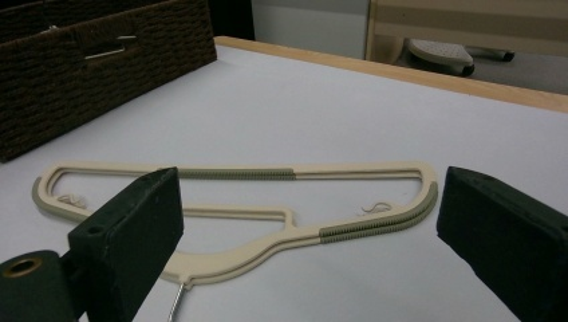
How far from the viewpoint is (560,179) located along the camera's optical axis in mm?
264

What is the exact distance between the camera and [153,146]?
357 mm

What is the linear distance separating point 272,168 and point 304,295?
13.2 cm

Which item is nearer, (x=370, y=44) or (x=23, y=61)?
(x=23, y=61)

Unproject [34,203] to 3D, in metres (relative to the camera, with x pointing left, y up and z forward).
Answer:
(0.257, -0.043, 0.298)

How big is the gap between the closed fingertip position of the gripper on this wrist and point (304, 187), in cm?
17.4

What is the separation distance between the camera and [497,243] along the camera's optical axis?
0.244ft

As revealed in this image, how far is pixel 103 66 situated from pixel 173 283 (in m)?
0.33

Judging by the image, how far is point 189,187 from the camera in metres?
0.30

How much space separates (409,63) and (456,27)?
1.900 ft

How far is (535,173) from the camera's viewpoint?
0.27 metres

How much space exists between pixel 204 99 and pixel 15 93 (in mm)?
220

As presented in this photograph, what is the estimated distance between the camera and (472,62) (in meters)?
1.58

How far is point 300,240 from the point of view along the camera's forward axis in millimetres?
235

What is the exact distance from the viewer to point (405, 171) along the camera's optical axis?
0.28 metres

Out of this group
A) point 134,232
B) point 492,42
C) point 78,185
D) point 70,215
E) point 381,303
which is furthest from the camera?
point 492,42

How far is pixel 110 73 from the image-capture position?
41.2 cm

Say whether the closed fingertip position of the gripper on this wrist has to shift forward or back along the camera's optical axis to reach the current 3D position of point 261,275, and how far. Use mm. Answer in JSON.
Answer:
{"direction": "forward", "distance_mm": 106}

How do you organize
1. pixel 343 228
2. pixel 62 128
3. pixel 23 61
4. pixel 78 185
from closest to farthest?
pixel 343 228, pixel 78 185, pixel 23 61, pixel 62 128

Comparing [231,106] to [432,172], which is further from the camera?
[231,106]

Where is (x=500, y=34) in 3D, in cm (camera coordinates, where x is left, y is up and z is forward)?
(-86.3, 50.5, 114.3)

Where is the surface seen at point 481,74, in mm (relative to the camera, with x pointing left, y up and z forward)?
(-1115, 489, 1617)

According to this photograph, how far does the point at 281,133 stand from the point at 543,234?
0.30 metres

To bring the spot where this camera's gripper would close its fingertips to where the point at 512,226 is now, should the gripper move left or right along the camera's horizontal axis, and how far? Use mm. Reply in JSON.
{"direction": "right", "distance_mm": 47}

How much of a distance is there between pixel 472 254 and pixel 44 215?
1.156ft

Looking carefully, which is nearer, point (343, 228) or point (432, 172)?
point (343, 228)

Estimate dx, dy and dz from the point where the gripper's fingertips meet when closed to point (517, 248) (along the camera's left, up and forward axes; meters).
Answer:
(-0.047, -0.013, -0.043)
